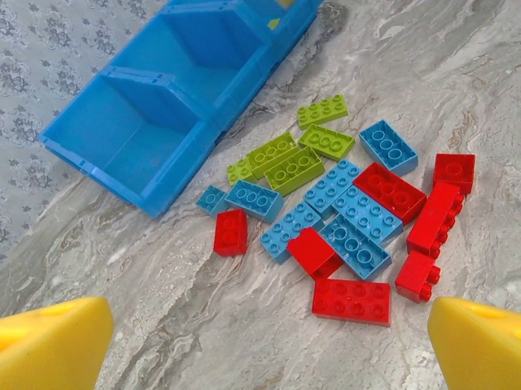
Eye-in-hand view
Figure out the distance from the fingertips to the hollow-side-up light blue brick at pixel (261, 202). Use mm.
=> 276 millimetres
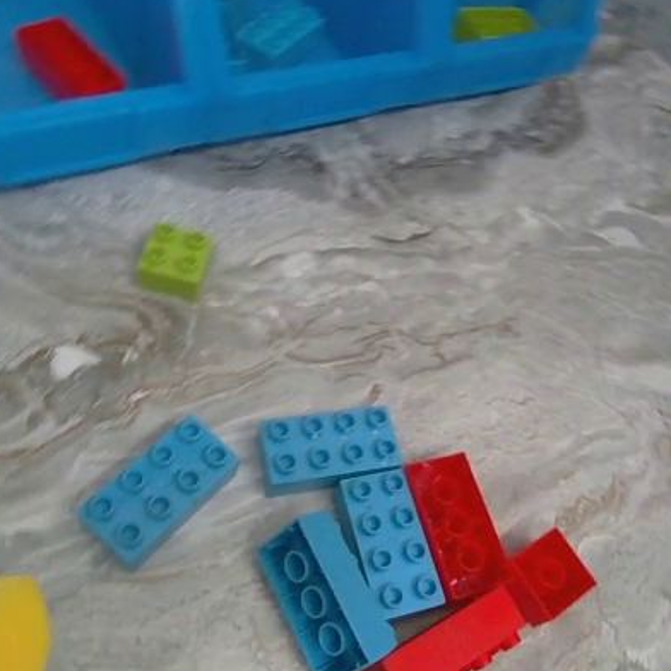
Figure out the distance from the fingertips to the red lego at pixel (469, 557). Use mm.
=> 222 millimetres
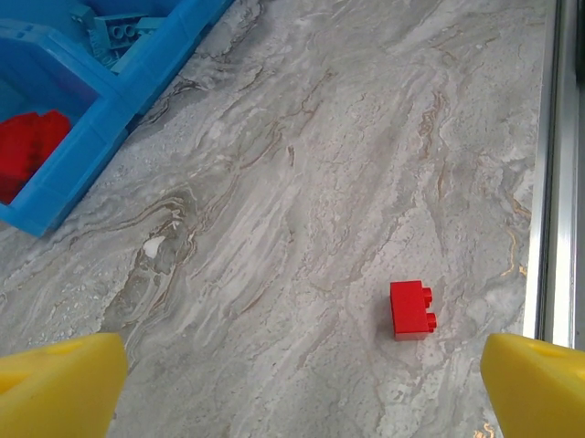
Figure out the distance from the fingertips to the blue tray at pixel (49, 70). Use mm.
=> 391 millimetres
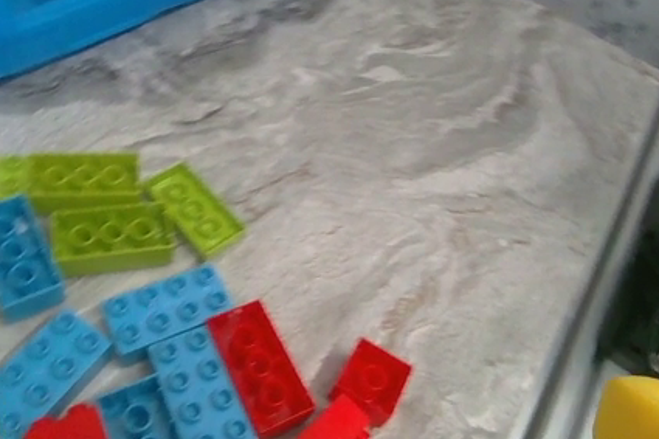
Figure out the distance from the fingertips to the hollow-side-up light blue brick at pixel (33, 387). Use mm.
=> 226 millimetres
